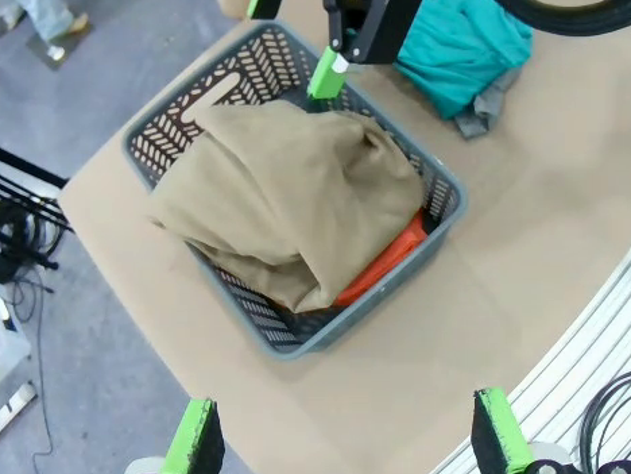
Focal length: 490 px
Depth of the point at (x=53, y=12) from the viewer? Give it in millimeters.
1727
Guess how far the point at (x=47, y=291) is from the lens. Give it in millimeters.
1634
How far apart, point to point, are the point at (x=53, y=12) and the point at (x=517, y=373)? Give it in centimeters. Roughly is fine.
214
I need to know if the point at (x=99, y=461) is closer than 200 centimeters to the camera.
yes
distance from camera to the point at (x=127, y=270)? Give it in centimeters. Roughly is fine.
59
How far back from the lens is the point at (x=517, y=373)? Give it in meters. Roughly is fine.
0.48
